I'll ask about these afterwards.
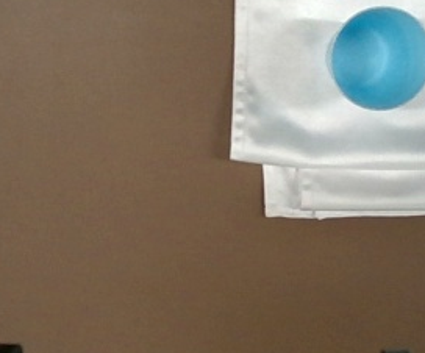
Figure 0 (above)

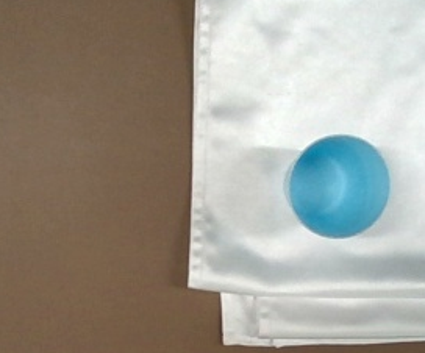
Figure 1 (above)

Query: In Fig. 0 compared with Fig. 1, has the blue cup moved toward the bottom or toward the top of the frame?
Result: Toward the top.
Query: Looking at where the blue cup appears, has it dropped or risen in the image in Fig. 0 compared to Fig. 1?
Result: Risen.
